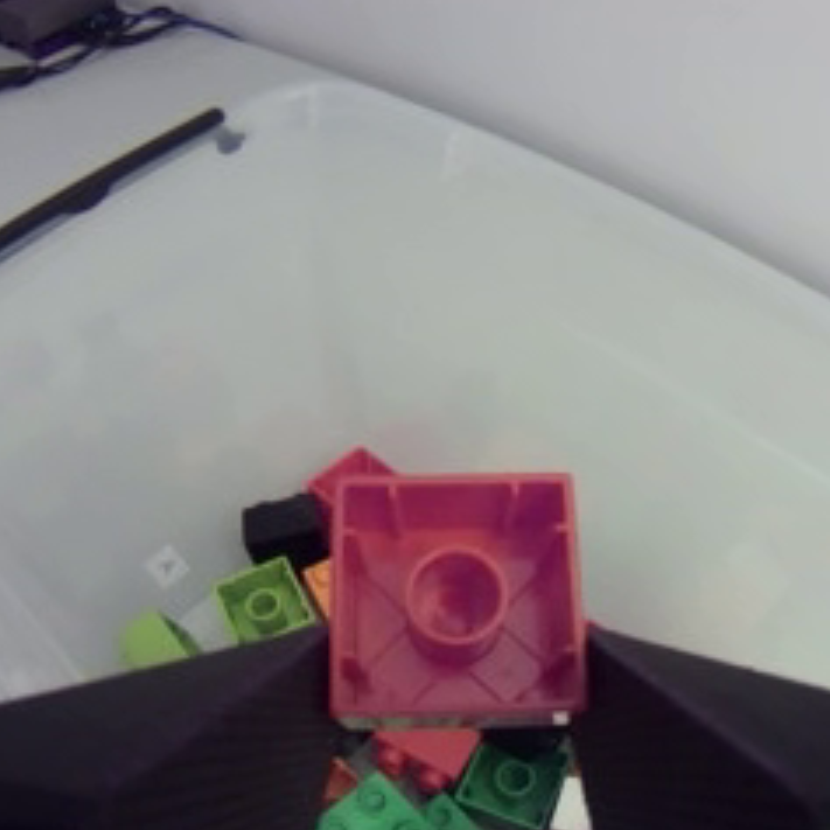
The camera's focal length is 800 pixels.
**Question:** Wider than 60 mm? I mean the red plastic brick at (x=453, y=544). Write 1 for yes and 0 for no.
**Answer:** 0

